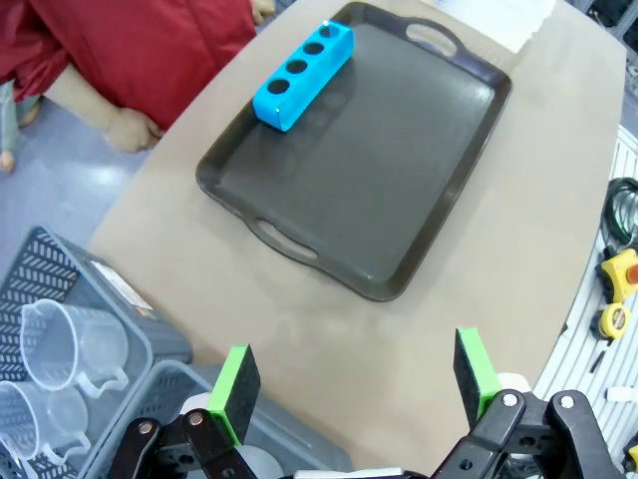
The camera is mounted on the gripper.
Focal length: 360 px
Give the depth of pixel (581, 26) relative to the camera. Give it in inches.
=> About 20 inches.
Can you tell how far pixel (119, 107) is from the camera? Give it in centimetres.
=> About 54 centimetres.
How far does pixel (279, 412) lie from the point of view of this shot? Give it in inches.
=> About 14 inches.
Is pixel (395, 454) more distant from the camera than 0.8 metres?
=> No.
